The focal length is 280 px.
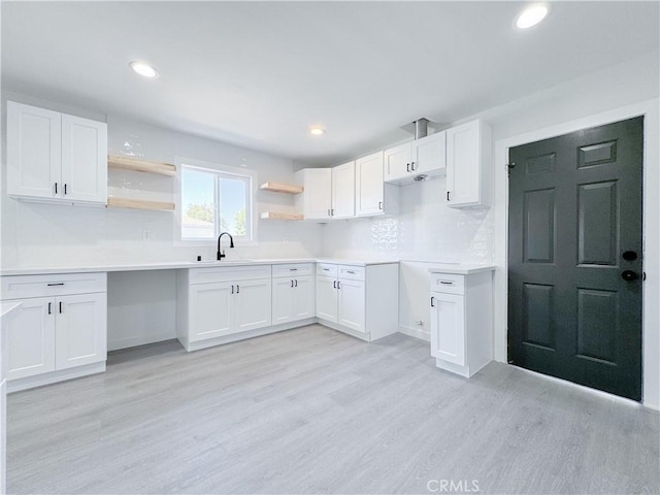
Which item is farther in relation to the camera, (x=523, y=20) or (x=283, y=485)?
(x=523, y=20)

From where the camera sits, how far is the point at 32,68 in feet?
7.14

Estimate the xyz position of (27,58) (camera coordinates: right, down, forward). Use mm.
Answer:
(-2228, -1393, 2059)

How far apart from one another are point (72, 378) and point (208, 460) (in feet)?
5.84

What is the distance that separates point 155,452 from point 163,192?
272 cm

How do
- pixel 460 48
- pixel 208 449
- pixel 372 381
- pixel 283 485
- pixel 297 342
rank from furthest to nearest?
pixel 297 342, pixel 372 381, pixel 460 48, pixel 208 449, pixel 283 485

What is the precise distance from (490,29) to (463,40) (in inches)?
6.2

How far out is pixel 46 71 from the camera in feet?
7.25

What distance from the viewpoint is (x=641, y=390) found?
2.00 m

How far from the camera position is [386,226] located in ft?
12.8

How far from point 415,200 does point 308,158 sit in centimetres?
188

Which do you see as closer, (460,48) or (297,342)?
(460,48)

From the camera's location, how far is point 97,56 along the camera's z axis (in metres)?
2.03

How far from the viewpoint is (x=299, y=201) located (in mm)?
4406

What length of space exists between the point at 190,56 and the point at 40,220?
85.1 inches

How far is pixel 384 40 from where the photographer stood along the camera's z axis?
1.88 meters

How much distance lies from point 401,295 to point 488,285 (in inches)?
45.3

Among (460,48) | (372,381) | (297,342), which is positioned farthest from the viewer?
(297,342)

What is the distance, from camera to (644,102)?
6.63 ft

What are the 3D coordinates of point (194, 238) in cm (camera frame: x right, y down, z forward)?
(-173, -11, 357)

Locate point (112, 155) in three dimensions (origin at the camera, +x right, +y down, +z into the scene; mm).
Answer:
(-2285, -972, 2943)

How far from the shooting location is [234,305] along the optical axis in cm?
325

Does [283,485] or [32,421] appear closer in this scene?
[283,485]
